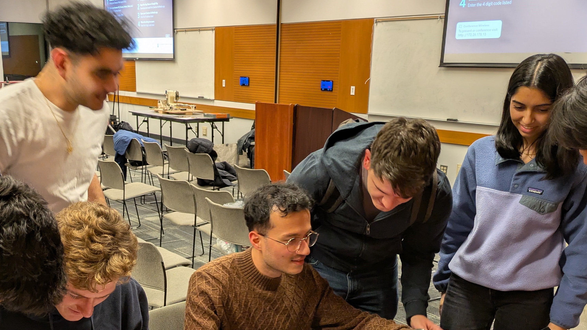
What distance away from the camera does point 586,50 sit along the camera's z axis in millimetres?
4766

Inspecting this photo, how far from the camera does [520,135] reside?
1.66m

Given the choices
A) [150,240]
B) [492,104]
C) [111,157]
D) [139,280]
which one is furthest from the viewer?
[111,157]

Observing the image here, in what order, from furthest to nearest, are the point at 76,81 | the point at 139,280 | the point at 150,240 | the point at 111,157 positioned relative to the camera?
1. the point at 111,157
2. the point at 150,240
3. the point at 139,280
4. the point at 76,81

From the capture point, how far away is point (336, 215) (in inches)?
64.4

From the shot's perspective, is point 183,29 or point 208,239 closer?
point 208,239

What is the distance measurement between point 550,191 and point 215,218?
200 cm

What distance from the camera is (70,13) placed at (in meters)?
1.41

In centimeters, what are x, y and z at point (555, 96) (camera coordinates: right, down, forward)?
(73, -19, 151)

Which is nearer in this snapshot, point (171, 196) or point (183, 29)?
point (171, 196)

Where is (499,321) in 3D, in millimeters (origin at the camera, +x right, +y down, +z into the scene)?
(657, 506, 1700)

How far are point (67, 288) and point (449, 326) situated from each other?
126 cm

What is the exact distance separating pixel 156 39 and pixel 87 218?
880 centimetres

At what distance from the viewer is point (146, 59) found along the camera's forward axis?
955 centimetres

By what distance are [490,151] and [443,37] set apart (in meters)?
4.27

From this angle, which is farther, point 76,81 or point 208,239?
point 208,239

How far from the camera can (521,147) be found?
1.66 m

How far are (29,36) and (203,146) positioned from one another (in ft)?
28.9

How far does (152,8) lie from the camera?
9242 mm

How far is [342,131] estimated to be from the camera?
5.58 ft

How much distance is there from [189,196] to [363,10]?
3.84m

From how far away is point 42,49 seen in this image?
1210 cm

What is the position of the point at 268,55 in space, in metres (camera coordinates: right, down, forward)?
(-0.38, -1.61, 7.54)
